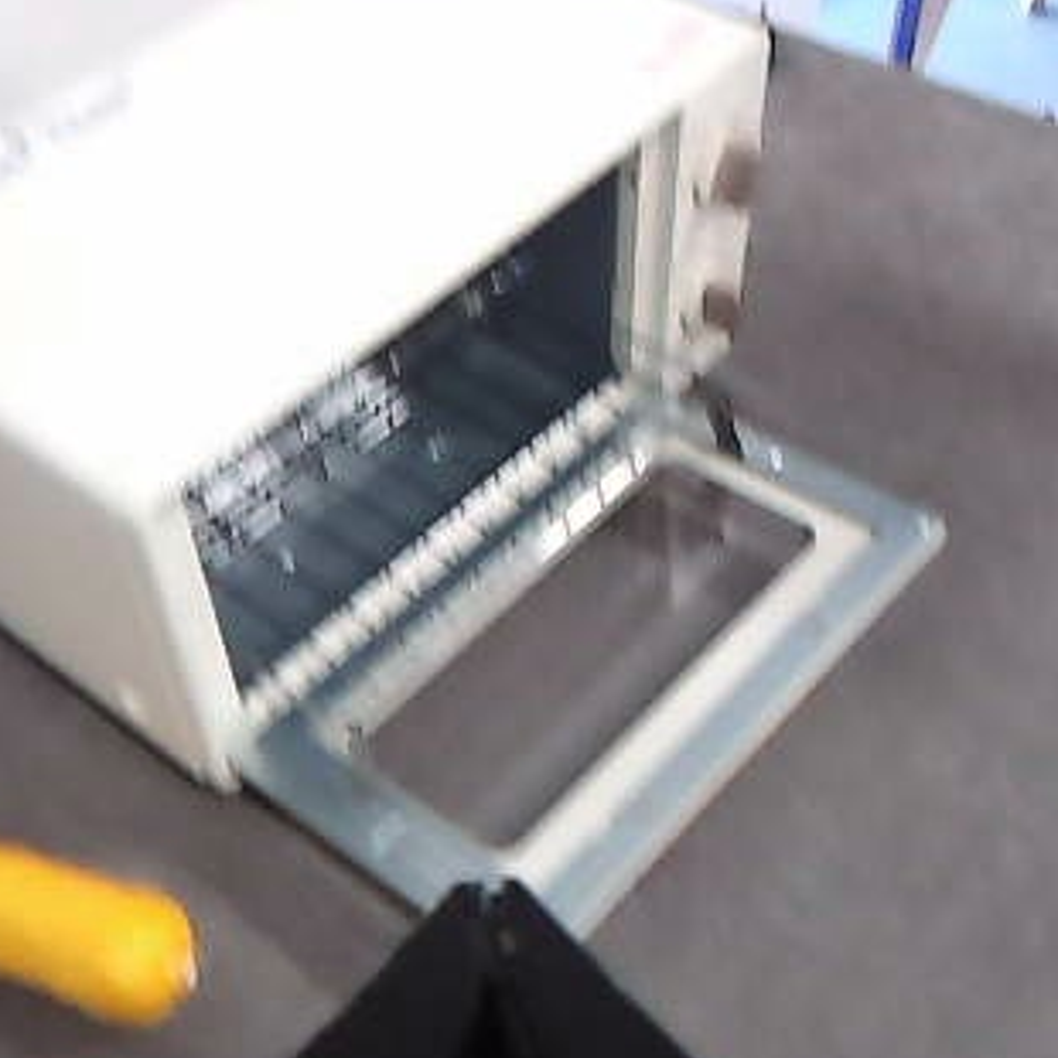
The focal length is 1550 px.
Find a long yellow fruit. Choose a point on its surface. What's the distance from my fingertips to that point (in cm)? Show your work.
Where the fingertips would meet: pixel (498, 992), depth ≈ 12.3 cm
Long yellow fruit: pixel (25, 916), depth ≈ 59.0 cm
Ahead = object depth - fingertip depth = 59.0 - 12.3 = 46.7 cm
Right of the fingertips ≈ -17.6 cm
Down from the fingertips ≈ 8.3 cm
Distance = sqrt(ahead^2 + right^2 + down^2) = sqrt(46.7^2 + (-17.6)^2 + 8.3^2) = 50.6 cm
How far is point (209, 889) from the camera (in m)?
0.636
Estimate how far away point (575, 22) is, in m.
0.666
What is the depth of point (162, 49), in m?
0.668
